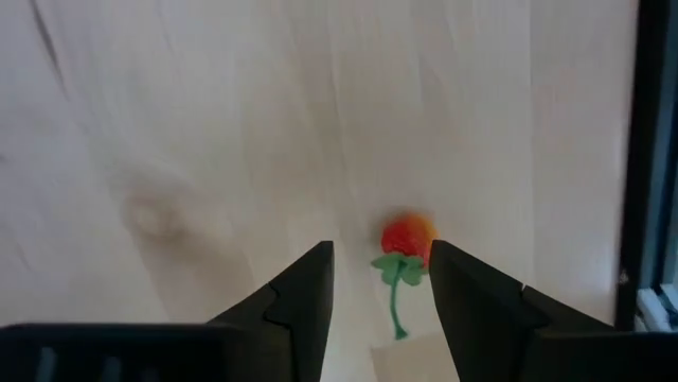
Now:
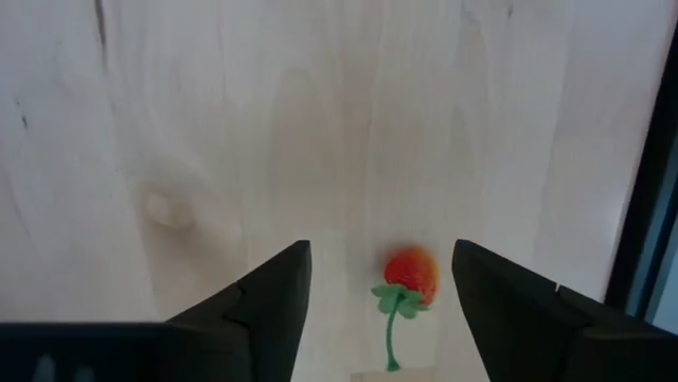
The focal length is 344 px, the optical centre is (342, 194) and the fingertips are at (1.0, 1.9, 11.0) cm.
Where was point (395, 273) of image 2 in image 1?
[390, 242]
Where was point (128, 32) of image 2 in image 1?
[77, 49]
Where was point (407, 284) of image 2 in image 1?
[403, 251]
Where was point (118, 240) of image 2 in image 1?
[116, 257]
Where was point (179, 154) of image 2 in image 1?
[156, 163]
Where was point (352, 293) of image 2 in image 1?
[353, 269]
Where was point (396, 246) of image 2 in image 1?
[389, 215]
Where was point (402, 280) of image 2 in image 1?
[398, 247]
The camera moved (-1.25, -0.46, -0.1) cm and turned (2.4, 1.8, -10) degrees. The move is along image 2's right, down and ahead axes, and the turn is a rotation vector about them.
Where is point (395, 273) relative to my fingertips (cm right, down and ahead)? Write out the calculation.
In image 1: (390, 242)
Lens distortion: small
With the camera's turn undone = (390, 242) rotated by (-2.4, -1.8, 10) degrees = (369, 263)
Disparity in x = 369 - 395 = -26 px
Pixels from centre = 369 - 342 = 27 px
Depth = (focal length * move right - pixels from centre * move ahead) / disparity = (344 * (-1.25) - 27 * (-0.1)) / (-26) = (-430 - (-2.7)) / (-26) = -427.3 / (-26) = 16.4 cm
Right of the camera = (x - centre x) * depth / focal length = (395 - 342) * 16.4 / 344 = 2.5 cm
Down from the camera = (y - centre y) * depth / focal length = (273 - 194) * 16.4 / 344 = 3.8 cm
From the fingertips = (right, down, depth) - fingertips = (2.5, 3.8, 16.4) - (1.0, 1.9, 11.0) = (1.5, 1.9, 5.4) cm
Between the fingers? no
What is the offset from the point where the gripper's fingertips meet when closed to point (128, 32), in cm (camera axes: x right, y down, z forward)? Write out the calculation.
In image 1: (77, 49)
Lens distortion: small
With the camera's turn undone = (77, 49) rotated by (-2.4, -1.8, 10) degrees = (93, 18)
Disparity in x = 93 - 128 = -35 px
Pixels from centre = 93 - 342 = -249 px
Depth = (focal length * move right - pixels from centre * move ahead) / disparity = (344 * (-1.25) - (-249) * (-0.1)) / (-35) = (-430 - 24.9) / (-35) = -454.9 / (-35) = 13.0 cm
Right of the camera = (x - centre x) * depth / focal length = (128 - 342) * 13.0 / 344 = -8.1 cm
Down from the camera = (y - centre y) * depth / focal length = (32 - 194) * 13.0 / 344 = -6.1 cm
From the fingertips = (right, down, depth) - fingertips = (-8.1, -6.1, 13.0) - (1.0, 1.9, 11.0) = (-9.1, -8.0, 2.0) cm
Between the fingers? no
